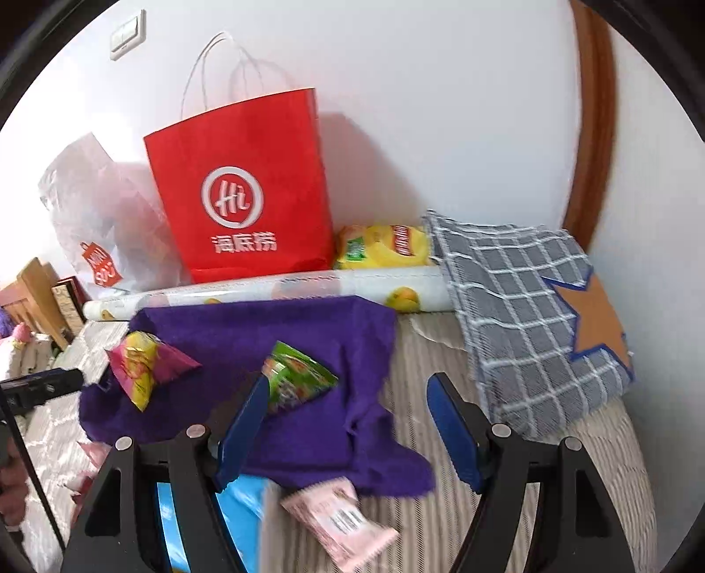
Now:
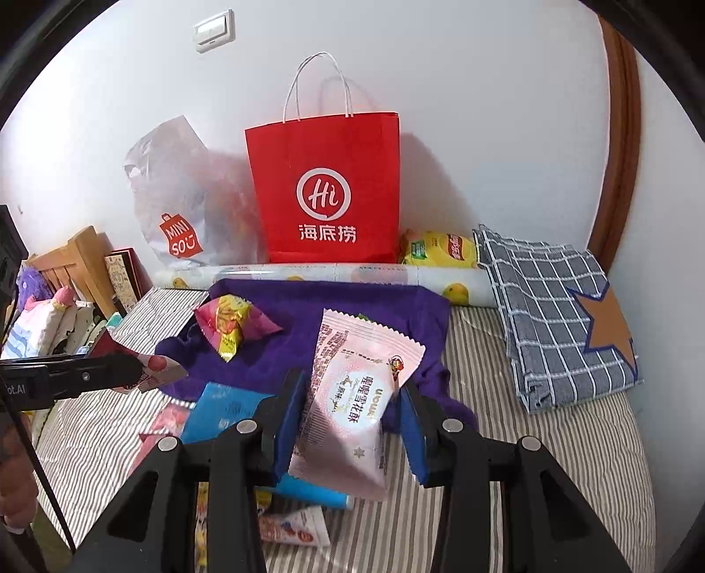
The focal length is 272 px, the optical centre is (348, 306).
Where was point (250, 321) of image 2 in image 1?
[161, 361]
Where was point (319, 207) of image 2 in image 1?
[229, 213]
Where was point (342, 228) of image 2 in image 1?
[258, 235]
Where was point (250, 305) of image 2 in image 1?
[158, 343]
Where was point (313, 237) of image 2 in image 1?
[229, 249]
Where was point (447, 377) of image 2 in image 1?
[390, 419]
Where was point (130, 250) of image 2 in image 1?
[73, 278]
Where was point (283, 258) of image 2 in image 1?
[205, 277]
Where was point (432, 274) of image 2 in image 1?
[372, 279]
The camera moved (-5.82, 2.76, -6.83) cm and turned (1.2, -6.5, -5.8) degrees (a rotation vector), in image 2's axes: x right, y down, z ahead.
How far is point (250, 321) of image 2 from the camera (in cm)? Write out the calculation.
Match in image 1: (161, 361)
Lens distortion: too large to triangulate
Estimated depth ≈ 33.3 cm
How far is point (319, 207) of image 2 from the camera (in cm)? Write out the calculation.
Match in image 1: (229, 213)
Lens distortion: too large to triangulate
Estimated depth ≈ 39.5 cm
